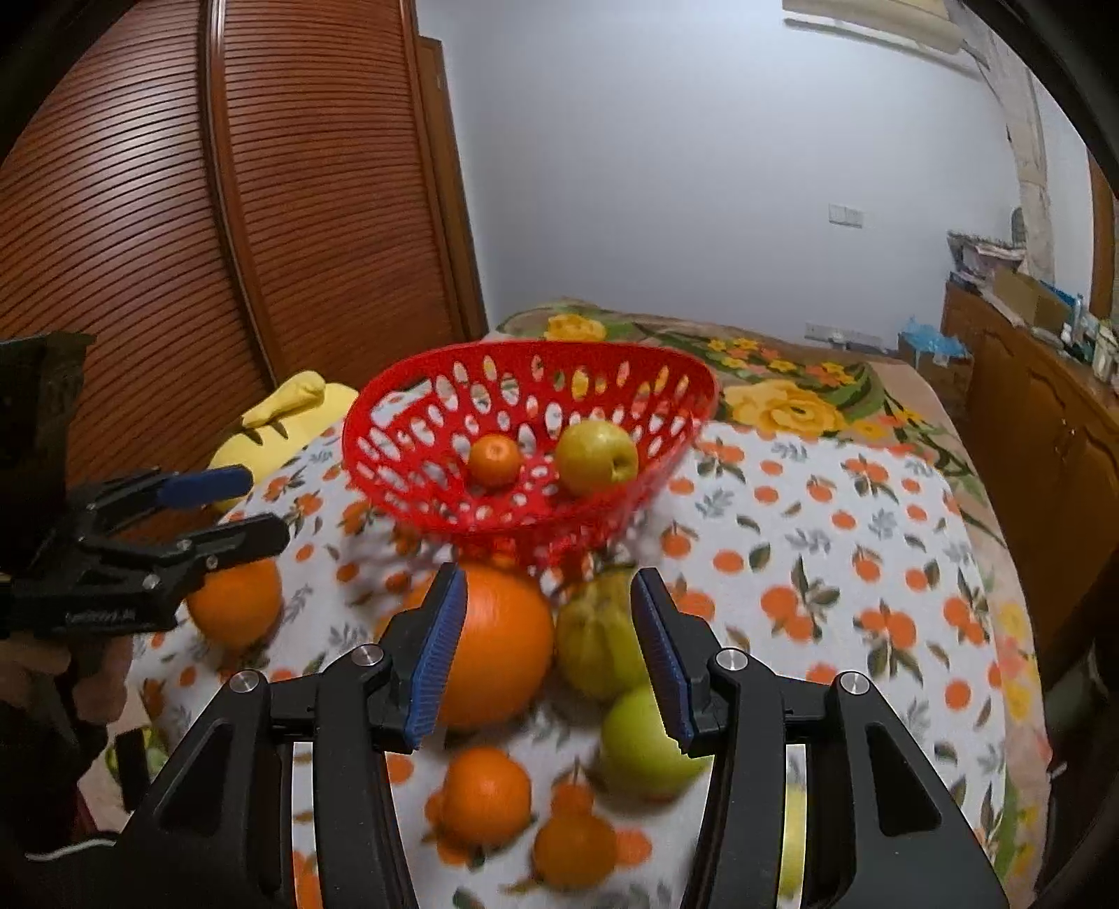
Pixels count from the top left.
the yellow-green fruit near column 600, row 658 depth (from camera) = 16.6cm.
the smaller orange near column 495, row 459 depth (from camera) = 33.8cm.
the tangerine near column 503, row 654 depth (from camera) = 16.6cm.
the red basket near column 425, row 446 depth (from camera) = 33.2cm.
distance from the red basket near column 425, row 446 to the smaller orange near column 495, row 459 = 5.7cm.
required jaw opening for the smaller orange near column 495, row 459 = 4.4cm.
